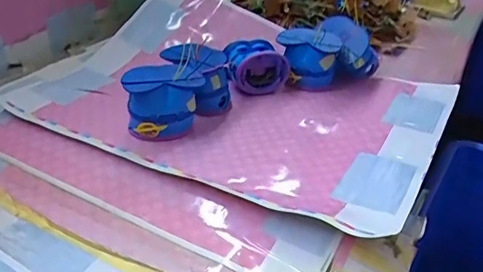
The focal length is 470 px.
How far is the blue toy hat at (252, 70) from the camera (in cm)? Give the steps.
Opposite edges: (228, 68), (290, 68)
Physical size ≈ 9.3 cm
Size in pixels = 290 - 228 = 62 px
Depth = focal length · physical size / size in pixels = 470 · 9.3 / 62 = 70.5 cm
